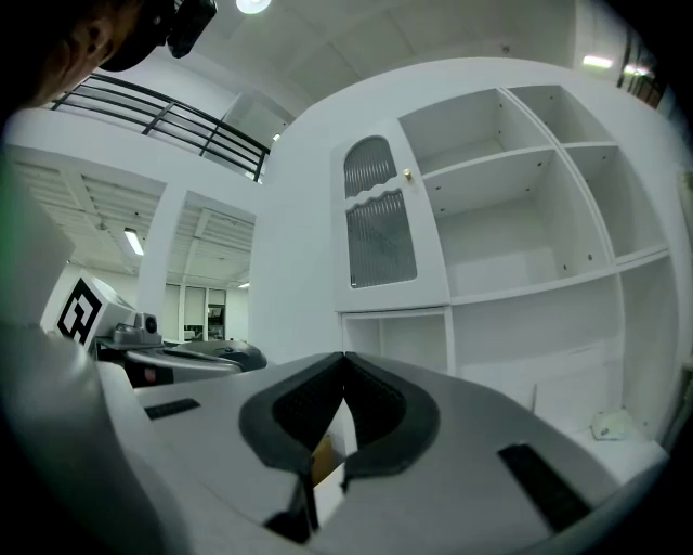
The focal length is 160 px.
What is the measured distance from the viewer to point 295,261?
101.7cm

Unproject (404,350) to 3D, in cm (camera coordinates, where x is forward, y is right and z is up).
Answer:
(54.2, 20.8, -27.9)

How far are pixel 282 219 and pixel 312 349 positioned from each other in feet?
3.290

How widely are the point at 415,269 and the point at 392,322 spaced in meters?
0.313

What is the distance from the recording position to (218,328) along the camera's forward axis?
5.030 meters

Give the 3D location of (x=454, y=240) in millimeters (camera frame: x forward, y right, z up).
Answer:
(507, 375, 116)

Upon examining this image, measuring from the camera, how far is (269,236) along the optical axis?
4.408 ft

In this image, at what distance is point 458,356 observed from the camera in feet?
1.438

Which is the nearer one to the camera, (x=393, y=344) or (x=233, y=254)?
(x=393, y=344)

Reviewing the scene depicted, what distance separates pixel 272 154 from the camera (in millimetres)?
1911

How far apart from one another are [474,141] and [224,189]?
203.8cm

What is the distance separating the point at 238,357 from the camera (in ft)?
2.201

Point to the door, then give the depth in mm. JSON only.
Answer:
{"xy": [378, 227], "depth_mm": 413}

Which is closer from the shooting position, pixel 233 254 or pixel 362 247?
pixel 362 247

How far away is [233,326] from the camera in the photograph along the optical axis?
17.222ft

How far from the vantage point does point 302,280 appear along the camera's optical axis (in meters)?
0.936

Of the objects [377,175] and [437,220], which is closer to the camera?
[377,175]

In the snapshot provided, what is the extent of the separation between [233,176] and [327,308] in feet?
5.940
